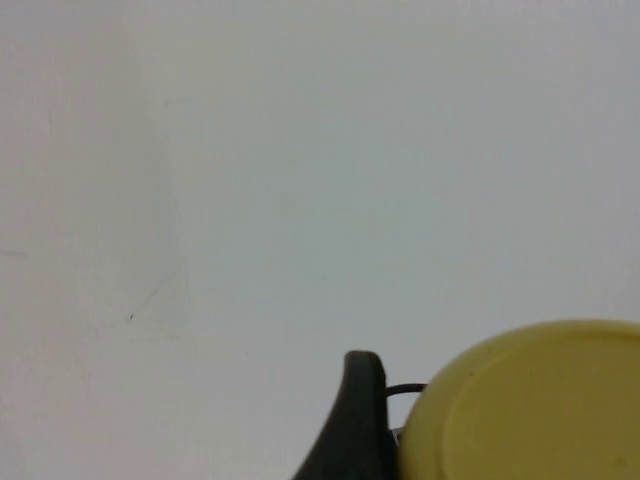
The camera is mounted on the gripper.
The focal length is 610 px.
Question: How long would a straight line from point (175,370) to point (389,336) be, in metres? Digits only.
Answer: 0.14

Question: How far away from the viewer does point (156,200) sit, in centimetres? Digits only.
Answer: 38

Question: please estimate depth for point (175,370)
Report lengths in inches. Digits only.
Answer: 16

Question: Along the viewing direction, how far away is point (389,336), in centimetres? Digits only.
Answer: 39

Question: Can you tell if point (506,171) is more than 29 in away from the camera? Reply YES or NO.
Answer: NO

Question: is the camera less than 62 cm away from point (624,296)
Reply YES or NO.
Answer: YES

